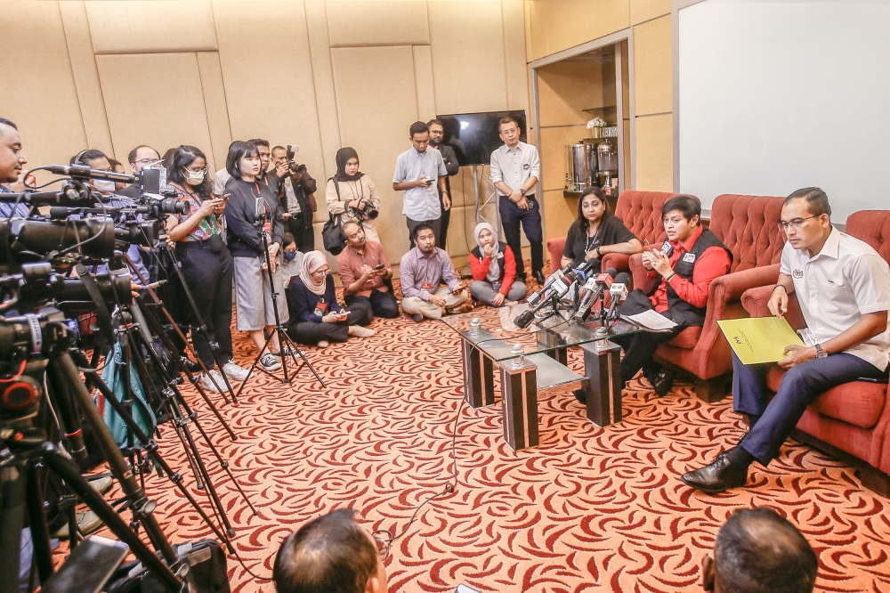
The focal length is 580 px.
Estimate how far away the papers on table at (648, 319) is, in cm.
280.5
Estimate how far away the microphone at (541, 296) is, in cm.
292.0
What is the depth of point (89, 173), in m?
1.46
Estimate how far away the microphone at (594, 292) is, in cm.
286.7
